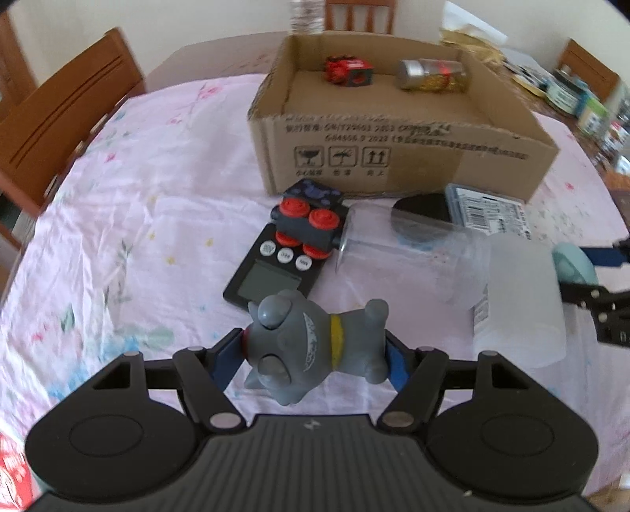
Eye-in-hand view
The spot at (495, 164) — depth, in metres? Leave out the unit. 0.187
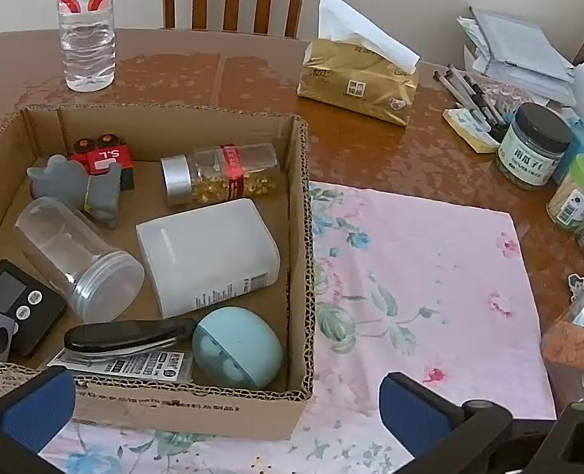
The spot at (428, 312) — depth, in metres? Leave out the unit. 0.368
